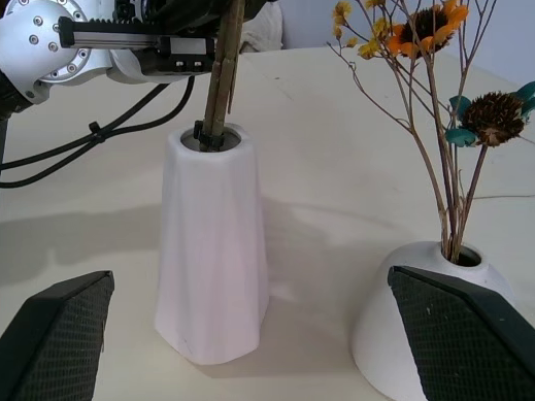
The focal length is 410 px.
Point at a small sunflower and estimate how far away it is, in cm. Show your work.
Location: (492, 120)
Opposite edges: (495, 92), (504, 142)
Apparent span = √((504 - 495)² + (142 - 92)²) = 51 px
Real span ≈ 2.3 cm
Distance from the camera = focal length · real span / apparent span = 410 · 2.3 / 51 = 18.5 cm
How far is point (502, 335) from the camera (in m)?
0.065
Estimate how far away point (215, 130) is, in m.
0.174
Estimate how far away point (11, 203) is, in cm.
41.0
